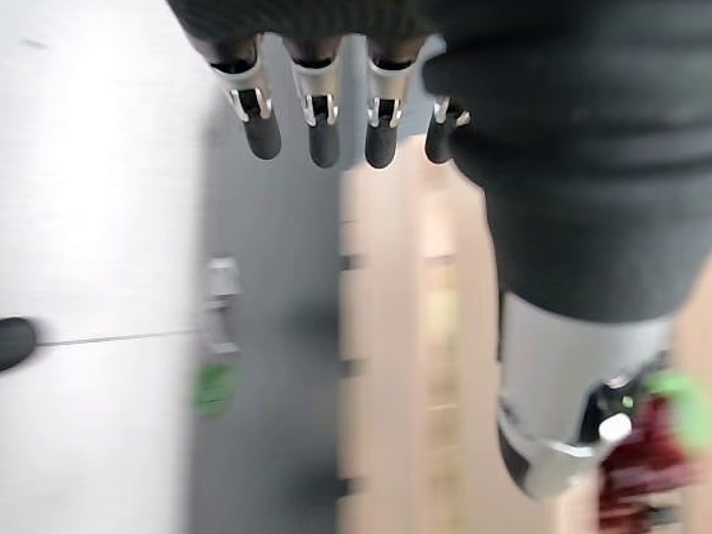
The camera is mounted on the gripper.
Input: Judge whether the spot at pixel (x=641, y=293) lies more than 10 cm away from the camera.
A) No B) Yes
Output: A) No
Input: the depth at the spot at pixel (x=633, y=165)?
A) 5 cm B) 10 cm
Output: A) 5 cm
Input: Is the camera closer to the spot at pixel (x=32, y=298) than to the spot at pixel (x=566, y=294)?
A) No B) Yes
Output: A) No
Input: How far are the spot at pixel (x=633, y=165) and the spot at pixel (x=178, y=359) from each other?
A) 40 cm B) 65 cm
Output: B) 65 cm
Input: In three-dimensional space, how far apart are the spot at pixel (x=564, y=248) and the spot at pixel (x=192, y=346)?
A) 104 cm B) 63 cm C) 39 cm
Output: B) 63 cm
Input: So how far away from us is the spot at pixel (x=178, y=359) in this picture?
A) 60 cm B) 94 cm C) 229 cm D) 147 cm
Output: A) 60 cm
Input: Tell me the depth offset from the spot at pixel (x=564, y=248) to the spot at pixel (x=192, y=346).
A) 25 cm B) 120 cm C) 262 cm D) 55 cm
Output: D) 55 cm
